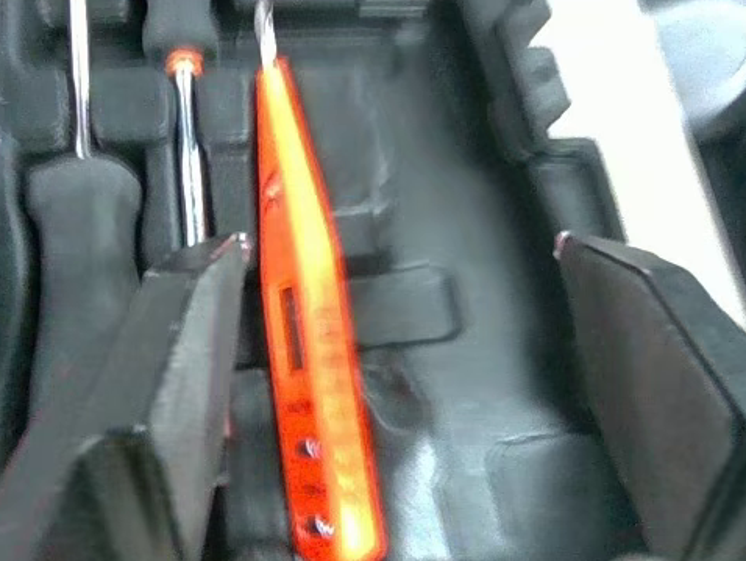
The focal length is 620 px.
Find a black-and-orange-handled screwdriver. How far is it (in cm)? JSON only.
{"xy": [328, 455], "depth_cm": 11.4}
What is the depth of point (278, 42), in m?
0.167
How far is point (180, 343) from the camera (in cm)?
6.9
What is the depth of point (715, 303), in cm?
7.3
